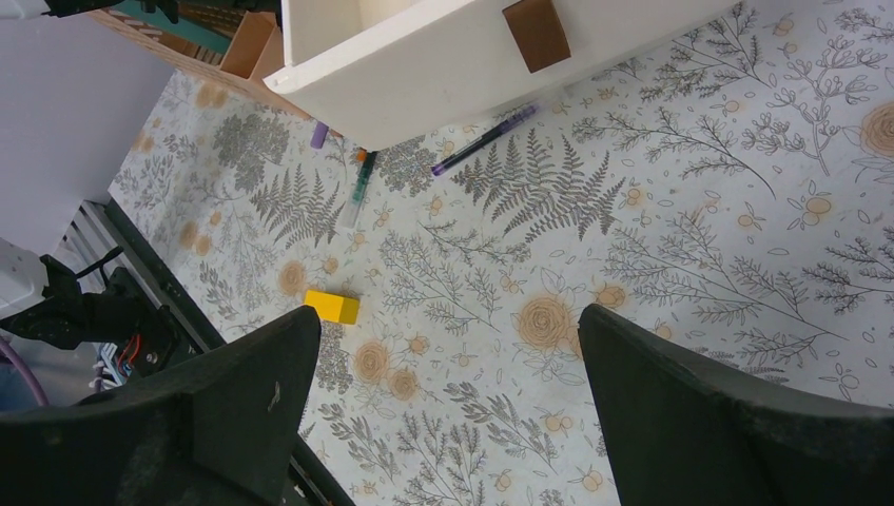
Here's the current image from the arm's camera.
[request] To push the purple pen @ (529, 110) toward the gripper, which side of it should your hand go on, right or left, as seen from the camera?
[reply] right
[request] If you tore the picture into two strips with a vertical tear separating the green pen @ (352, 206) from the purple pen @ (529, 110), which strip would the green pen @ (352, 206) be on, the right or left strip?
[reply] left
